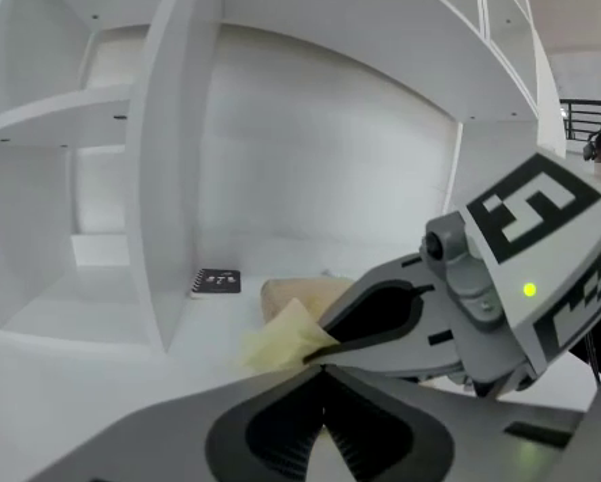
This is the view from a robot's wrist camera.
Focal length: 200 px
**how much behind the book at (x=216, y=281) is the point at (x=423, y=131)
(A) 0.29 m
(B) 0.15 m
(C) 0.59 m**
(B) 0.15 m

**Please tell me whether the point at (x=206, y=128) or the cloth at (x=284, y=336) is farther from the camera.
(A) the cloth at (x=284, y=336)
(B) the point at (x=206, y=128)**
(B) the point at (x=206, y=128)

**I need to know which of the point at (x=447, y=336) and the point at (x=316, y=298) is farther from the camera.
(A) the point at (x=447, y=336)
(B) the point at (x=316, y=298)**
(B) the point at (x=316, y=298)

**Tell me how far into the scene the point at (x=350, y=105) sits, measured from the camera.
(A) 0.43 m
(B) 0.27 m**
(A) 0.43 m

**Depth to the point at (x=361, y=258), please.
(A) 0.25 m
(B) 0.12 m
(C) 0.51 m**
(C) 0.51 m

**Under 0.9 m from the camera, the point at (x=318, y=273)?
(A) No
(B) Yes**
(B) Yes

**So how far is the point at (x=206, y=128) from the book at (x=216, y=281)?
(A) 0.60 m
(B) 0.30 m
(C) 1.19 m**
(B) 0.30 m

